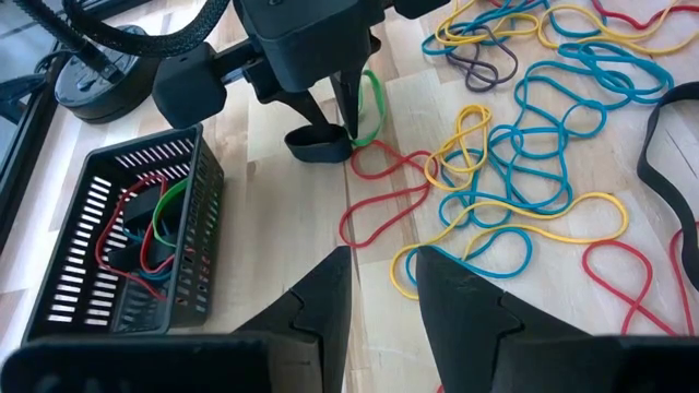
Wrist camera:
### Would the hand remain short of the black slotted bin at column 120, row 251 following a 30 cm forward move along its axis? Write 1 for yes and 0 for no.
0

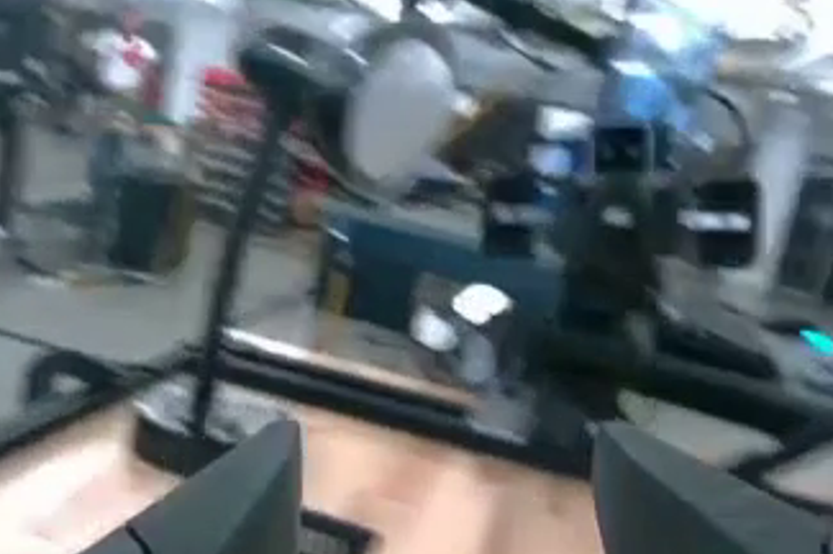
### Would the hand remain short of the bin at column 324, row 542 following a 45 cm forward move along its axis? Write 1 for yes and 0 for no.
0

